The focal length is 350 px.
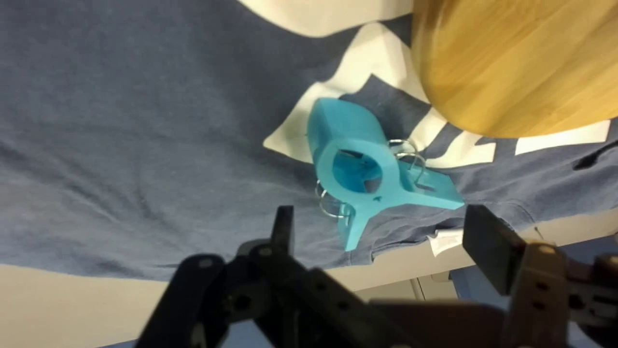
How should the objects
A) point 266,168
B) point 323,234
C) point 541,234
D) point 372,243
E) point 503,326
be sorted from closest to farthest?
point 503,326
point 266,168
point 323,234
point 372,243
point 541,234

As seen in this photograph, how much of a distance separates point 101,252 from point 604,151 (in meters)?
0.32

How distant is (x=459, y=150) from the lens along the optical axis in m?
0.20

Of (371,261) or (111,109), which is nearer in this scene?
(111,109)

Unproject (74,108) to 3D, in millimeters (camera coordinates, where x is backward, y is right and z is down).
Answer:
(-129, -86, -24)

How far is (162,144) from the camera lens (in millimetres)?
155

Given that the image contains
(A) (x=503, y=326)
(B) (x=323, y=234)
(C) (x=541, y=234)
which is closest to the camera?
(A) (x=503, y=326)

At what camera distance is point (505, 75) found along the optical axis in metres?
0.13

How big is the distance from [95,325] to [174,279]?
0.39 m

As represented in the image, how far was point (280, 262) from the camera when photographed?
11.2cm

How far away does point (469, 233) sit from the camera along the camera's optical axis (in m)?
0.16

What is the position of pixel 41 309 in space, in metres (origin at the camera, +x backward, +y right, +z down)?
(-0.321, -0.243, 0.122)

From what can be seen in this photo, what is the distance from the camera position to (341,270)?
37.4 centimetres

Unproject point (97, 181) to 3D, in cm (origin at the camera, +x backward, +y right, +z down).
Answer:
(-16.6, -10.0, 0.3)

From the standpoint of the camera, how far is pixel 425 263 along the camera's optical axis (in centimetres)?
40.8

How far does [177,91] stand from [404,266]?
0.34 m

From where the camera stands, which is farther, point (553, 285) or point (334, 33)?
point (334, 33)

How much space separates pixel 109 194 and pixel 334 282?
13.5cm

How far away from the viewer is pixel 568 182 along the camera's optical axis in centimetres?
25.0

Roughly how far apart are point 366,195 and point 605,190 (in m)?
0.21

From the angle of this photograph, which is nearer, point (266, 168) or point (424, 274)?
point (266, 168)

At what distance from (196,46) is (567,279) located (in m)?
0.13

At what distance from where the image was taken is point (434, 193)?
0.20 metres
